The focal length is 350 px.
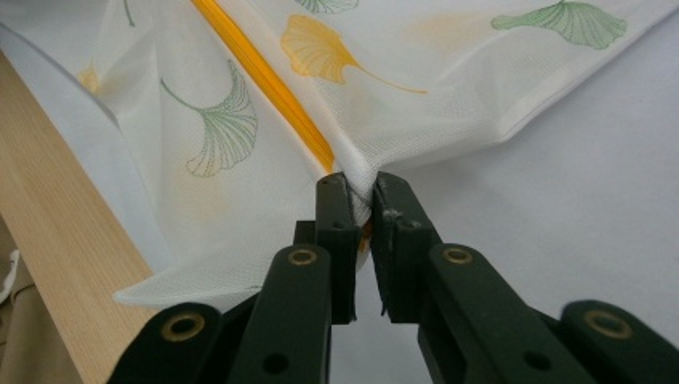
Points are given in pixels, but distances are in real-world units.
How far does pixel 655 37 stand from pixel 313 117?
0.544 ft

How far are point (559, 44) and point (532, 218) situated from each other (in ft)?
0.29

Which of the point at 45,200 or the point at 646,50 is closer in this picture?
the point at 646,50

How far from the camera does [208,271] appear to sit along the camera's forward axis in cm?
16.5

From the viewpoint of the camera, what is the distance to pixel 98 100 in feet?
0.76

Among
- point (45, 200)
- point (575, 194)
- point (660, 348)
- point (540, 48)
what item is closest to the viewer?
point (660, 348)

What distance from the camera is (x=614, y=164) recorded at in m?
0.14

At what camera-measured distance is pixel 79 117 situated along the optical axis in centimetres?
23.2

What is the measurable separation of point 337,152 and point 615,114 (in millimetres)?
130

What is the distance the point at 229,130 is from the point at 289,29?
0.210 ft

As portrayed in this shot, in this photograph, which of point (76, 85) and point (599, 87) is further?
point (76, 85)

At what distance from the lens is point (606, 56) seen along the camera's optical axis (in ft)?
0.53

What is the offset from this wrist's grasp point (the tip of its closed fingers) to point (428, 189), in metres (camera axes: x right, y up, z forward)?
(0.032, 0.007, 0.047)

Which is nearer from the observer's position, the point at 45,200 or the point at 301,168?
the point at 301,168

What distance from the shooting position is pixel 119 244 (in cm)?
20.1

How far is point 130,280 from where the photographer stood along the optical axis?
0.19 metres

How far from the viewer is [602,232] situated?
0.449 ft

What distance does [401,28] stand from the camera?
0.19 meters

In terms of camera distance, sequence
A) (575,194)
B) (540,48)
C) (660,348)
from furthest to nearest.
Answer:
(540,48)
(575,194)
(660,348)

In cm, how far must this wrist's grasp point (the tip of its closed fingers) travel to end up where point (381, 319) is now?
5.6

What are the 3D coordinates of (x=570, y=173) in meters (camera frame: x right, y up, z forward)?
(0.099, 0.008, 0.147)

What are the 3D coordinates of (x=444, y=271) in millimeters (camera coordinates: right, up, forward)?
(20, -15, 66)

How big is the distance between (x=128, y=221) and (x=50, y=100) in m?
0.13

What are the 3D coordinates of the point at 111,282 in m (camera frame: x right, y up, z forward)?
(-0.129, -0.052, 0.196)

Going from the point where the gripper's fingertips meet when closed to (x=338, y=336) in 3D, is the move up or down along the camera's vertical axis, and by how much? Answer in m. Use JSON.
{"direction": "down", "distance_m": 0.054}

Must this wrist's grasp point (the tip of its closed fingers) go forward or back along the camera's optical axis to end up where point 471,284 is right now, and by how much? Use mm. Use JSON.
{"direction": "back", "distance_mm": 50}

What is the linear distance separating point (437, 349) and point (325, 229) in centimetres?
3.3
